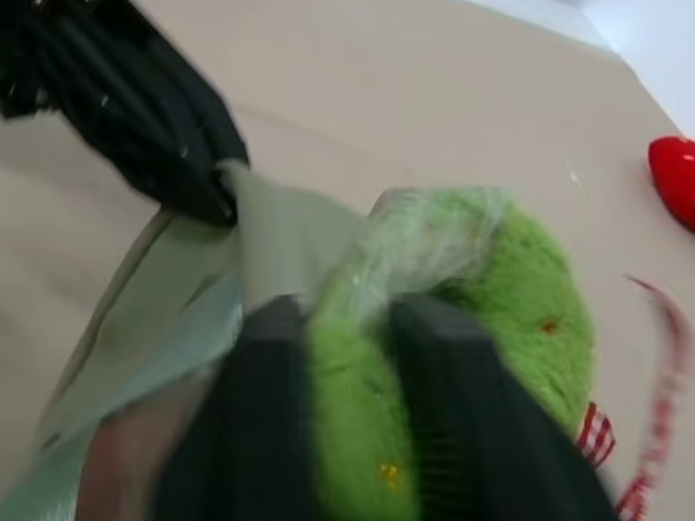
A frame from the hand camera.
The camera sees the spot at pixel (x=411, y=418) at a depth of 80 millimeters.
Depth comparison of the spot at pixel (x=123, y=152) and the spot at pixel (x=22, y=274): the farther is the spot at pixel (x=22, y=274).
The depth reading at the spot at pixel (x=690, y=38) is 761 millimeters.
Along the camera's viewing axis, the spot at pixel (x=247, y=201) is 130 millimeters out.
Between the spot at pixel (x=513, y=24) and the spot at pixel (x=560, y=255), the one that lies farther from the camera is the spot at pixel (x=513, y=24).
